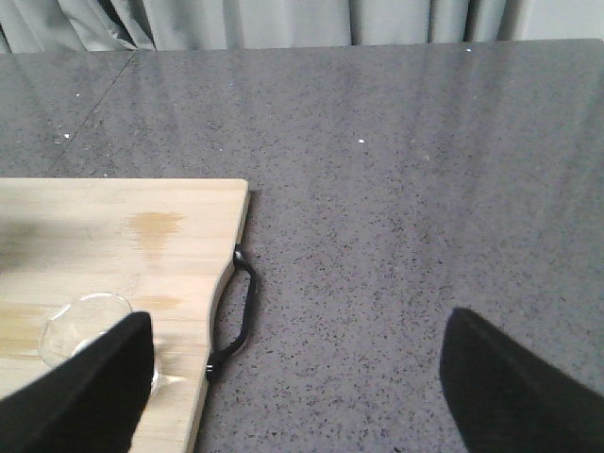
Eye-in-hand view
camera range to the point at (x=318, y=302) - 34.5 centimetres.
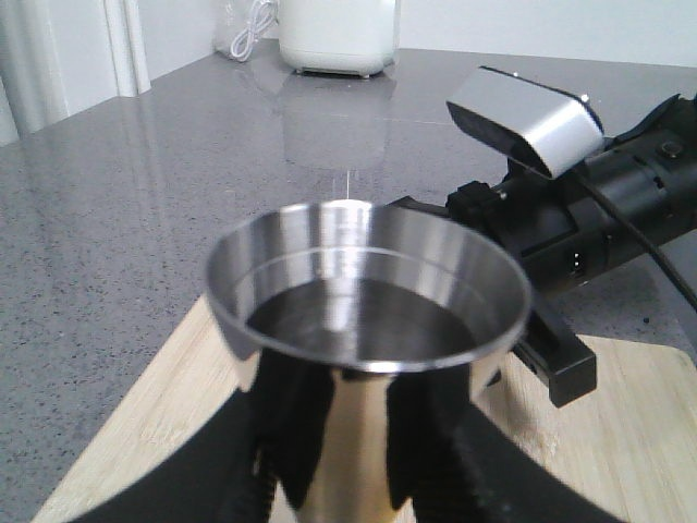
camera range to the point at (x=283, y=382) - 6.4 centimetres.
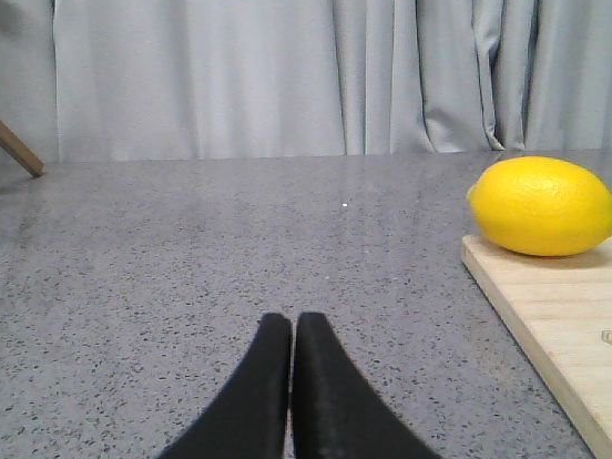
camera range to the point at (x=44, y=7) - 64.0 centimetres.
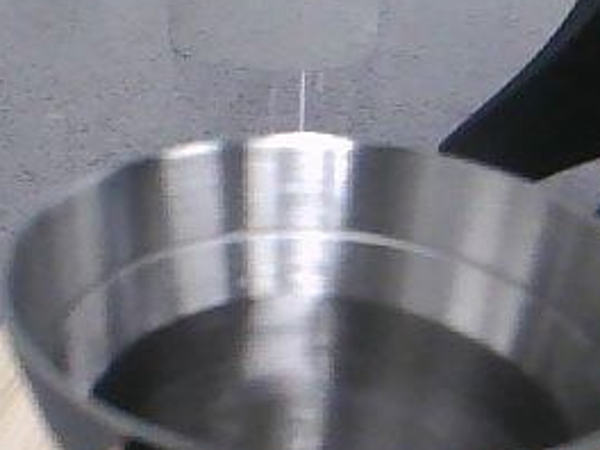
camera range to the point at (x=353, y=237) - 9.8 centimetres.
